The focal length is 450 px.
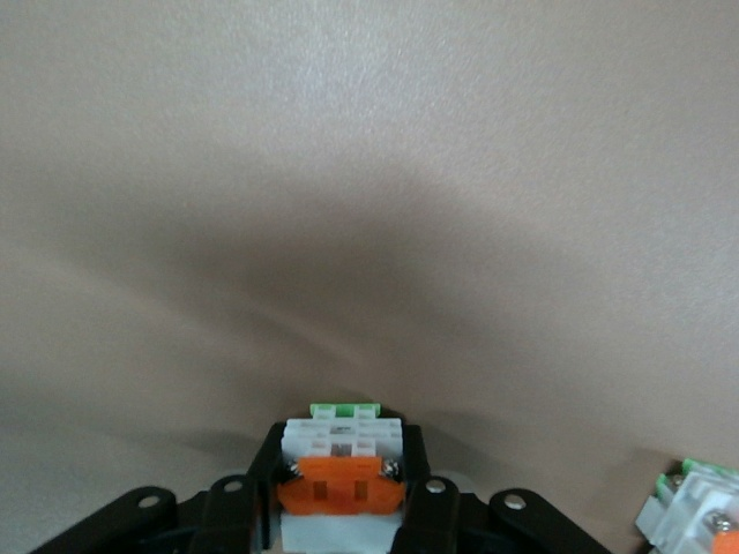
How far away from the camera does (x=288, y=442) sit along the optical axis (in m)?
0.135

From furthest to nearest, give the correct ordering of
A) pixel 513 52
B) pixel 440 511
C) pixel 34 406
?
pixel 34 406 → pixel 513 52 → pixel 440 511

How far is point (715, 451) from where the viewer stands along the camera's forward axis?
17.1 centimetres

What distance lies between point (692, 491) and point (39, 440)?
230 millimetres

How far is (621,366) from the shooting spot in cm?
15.8

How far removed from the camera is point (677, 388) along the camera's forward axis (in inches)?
6.37

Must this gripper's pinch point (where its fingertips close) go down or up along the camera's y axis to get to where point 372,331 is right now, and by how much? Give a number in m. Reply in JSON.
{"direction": "up", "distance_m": 0.046}

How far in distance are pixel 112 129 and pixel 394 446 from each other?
0.403 ft

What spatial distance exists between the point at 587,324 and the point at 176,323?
136 mm

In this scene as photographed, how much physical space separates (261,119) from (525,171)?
0.080m

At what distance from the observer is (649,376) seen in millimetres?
160

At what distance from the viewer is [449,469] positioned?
0.165 metres

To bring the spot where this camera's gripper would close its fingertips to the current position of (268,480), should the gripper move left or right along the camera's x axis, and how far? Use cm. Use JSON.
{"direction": "left", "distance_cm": 1.9}

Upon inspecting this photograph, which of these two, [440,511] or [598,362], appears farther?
[598,362]

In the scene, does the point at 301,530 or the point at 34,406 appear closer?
the point at 301,530

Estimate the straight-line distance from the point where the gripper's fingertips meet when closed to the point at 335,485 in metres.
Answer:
0.039

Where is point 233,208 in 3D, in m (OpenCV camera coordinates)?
(-0.042, -0.022, 0.133)

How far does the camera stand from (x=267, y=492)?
0.403 feet

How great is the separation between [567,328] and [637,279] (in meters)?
0.028

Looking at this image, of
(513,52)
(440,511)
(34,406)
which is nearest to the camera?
(440,511)

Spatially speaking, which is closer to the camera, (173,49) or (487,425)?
(173,49)

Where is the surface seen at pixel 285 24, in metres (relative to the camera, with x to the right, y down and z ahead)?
(-0.024, -0.070, 0.121)

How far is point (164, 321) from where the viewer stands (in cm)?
14.2

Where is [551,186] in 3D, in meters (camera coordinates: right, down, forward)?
(0.055, -0.030, 0.138)

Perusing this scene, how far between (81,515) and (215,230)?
0.118 metres

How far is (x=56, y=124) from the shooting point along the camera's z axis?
0.407 ft

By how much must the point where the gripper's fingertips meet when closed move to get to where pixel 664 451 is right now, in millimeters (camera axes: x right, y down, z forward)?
(122, 3, 5)
